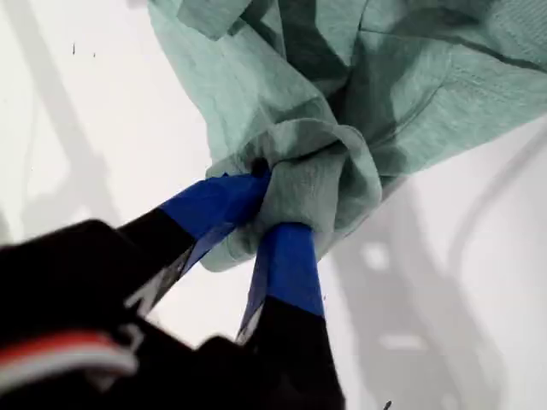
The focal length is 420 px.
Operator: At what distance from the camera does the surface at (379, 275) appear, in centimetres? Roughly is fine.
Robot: 22 cm
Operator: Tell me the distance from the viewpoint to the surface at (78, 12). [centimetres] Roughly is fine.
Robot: 29 cm
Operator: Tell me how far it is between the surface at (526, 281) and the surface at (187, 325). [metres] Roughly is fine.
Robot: 0.23 m
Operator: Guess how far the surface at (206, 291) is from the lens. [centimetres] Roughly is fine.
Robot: 30 cm
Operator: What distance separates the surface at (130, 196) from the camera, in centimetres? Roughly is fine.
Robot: 31 cm
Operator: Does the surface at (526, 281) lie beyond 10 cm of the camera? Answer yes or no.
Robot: yes
